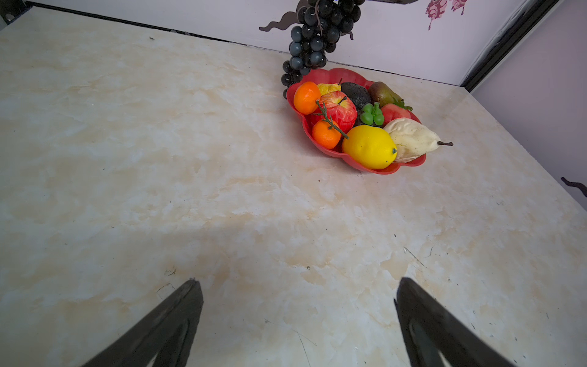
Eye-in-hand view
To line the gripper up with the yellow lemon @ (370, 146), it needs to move 10.1 cm to the right.
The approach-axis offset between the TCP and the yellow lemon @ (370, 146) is 20.6 cm.
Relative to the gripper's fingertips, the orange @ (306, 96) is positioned 1.6 cm to the right, 5.1 cm up and 24.7 cm forward.
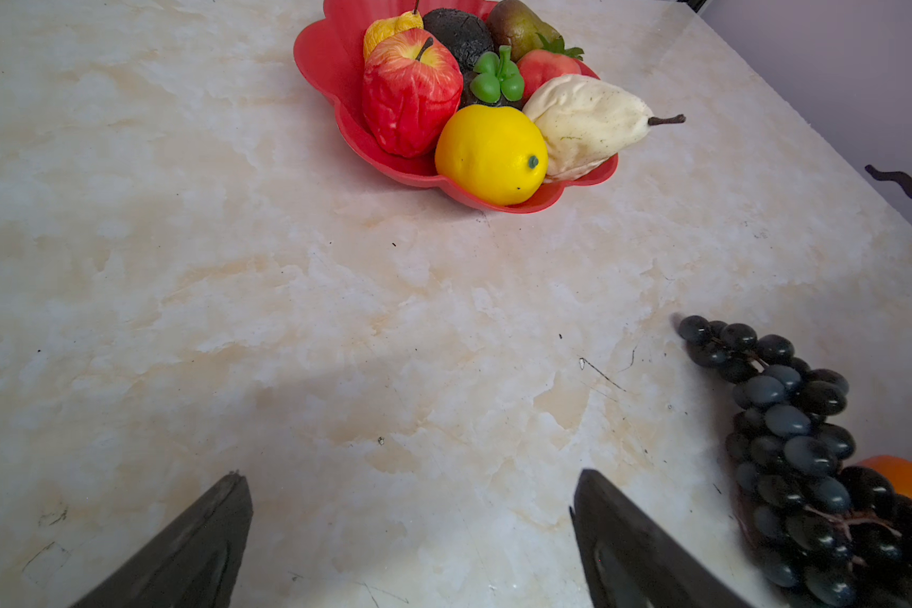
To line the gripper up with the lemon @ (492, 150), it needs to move 5.2 cm to the right.
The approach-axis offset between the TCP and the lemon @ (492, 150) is 16.5 cm.
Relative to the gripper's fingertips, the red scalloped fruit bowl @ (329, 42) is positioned 5.7 cm to the left, 12.5 cm up and 25.5 cm forward.
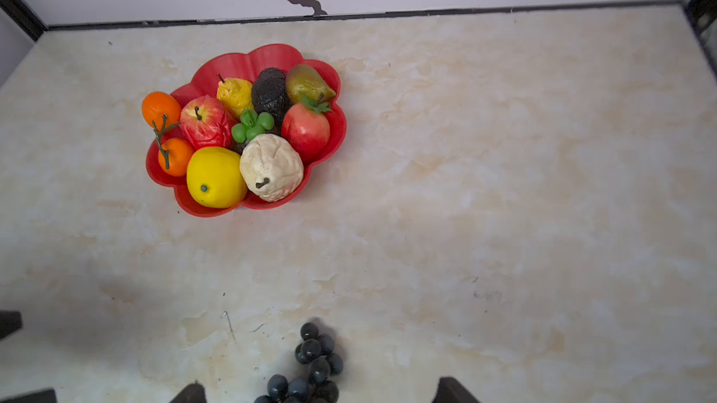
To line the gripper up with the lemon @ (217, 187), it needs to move 11.0 cm to the left.
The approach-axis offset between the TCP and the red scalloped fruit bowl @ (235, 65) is 40.7 cm.
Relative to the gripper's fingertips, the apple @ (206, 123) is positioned 14.0 cm to the left, 4.2 cm up and 30.2 cm forward.
